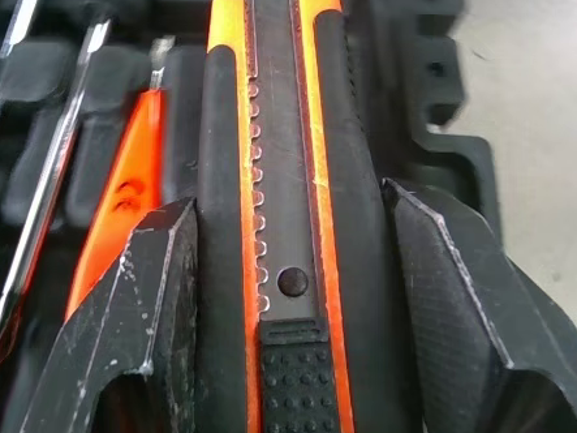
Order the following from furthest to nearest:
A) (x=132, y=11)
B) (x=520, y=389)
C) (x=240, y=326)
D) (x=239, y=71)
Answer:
(x=132, y=11) > (x=239, y=71) > (x=240, y=326) > (x=520, y=389)

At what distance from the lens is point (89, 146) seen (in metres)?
0.116

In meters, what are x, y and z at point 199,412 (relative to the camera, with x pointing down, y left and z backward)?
(0.028, 0.013, -0.075)

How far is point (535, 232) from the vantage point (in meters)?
0.133

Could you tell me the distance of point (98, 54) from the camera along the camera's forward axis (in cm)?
12.4

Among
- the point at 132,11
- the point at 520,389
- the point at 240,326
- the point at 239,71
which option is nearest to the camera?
the point at 520,389

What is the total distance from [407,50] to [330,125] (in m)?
0.043

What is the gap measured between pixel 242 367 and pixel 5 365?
0.060 m

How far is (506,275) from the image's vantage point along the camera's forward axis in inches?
2.63

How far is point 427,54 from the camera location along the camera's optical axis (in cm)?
12.4

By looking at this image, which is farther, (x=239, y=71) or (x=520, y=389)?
(x=239, y=71)

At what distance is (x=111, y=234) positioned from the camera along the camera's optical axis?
0.109m

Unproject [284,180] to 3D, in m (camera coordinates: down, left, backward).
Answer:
(-0.006, 0.001, -0.091)

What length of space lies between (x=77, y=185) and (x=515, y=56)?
0.131m

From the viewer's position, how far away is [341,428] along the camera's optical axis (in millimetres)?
74

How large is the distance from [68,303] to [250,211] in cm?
4.7

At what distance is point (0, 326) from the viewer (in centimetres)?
10.3

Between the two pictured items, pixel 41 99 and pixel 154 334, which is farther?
pixel 41 99

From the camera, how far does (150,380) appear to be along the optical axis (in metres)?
0.057

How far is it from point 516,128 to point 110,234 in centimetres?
11.2

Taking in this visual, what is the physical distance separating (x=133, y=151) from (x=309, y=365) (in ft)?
0.219

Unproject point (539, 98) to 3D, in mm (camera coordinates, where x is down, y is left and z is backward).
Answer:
(-34, -72, -151)
